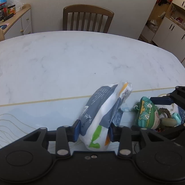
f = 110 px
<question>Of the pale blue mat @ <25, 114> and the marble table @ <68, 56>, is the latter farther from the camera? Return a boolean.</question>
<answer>true</answer>
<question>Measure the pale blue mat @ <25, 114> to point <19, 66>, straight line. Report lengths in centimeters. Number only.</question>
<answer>14.1</answer>
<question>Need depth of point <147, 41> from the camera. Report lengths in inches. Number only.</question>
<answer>87.0</answer>
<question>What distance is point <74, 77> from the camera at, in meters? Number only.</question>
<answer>0.238</answer>
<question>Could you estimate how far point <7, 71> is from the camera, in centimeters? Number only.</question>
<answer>21.1</answer>
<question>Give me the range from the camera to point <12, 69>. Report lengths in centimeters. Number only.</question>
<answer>21.8</answer>
